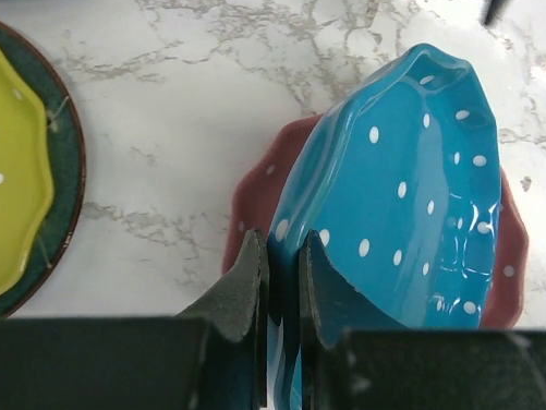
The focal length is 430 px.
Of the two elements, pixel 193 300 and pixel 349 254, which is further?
pixel 193 300

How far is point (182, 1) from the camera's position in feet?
0.97

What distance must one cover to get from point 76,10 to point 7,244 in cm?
16.2

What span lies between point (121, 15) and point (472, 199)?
260mm

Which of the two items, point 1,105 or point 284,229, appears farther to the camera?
point 1,105

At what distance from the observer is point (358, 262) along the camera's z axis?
18.1cm

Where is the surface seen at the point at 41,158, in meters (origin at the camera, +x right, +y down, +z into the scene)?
(-0.132, -0.027, 0.249)

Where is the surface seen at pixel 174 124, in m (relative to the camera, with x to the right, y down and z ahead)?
(-0.066, -0.054, 0.291)

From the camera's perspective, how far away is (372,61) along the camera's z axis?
29.7 cm

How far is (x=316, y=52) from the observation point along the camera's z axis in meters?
0.30

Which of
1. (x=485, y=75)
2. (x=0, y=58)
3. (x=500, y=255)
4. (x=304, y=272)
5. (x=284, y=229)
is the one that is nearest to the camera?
(x=304, y=272)

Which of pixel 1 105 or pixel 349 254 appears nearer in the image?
pixel 349 254

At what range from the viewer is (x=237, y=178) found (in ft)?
0.95

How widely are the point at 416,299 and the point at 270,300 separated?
0.17m

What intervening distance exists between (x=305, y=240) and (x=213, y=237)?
16.6 centimetres

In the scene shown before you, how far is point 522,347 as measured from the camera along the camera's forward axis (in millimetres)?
32

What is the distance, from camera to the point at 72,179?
26.1 centimetres

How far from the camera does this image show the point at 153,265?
28.6cm

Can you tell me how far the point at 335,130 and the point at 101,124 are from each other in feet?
0.69

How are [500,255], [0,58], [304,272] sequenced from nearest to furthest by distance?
[304,272], [0,58], [500,255]

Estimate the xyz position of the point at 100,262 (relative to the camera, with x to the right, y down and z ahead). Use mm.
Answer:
(-112, 37, 285)

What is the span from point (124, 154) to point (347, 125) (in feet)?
0.66

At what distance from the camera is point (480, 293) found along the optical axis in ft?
0.83
